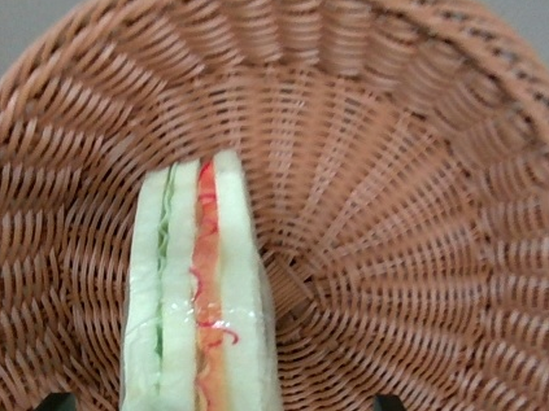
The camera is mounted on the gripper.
Say the depth of the reddish-brown wicker basket seen at [457, 184]. Answer in a sentence.
=> The z-distance from the camera to the reddish-brown wicker basket seen at [457, 184] is 24.9 centimeters.
What's the distance to the spot at pixel [513, 392] from the camera position? Answer in a sentence.
=> The distance between the lens and the spot at pixel [513, 392] is 23.7 centimeters.
i need the depth for the spot at pixel [296, 91]
Answer in a sentence.
=> From where the picture was taken, the spot at pixel [296, 91] is about 24.3 centimeters away.
Quick one: depth of the spot at pixel [534, 374]? Answer in a sentence.
=> By my estimate, the spot at pixel [534, 374] is 23.1 centimeters from the camera.
What's the z-distance of the spot at pixel [435, 354] from the camera? Answer in a sentence.
=> From where the picture was taken, the spot at pixel [435, 354] is about 25.8 centimeters away.
Give me the difference in range between the spot at pixel [504, 329] and the spot at pixel [226, 20], the first being farther. Answer in a sentence.
=> The depth offset of the spot at pixel [504, 329] relative to the spot at pixel [226, 20] is 3.4 centimeters.
How far would I have to move to get from the reddish-brown wicker basket seen at [457, 184] to the spot at pixel [504, 329] in a straight line? Answer in a sentence.
=> The vector from the reddish-brown wicker basket seen at [457, 184] to the spot at pixel [504, 329] has a length of 7.6 centimeters.
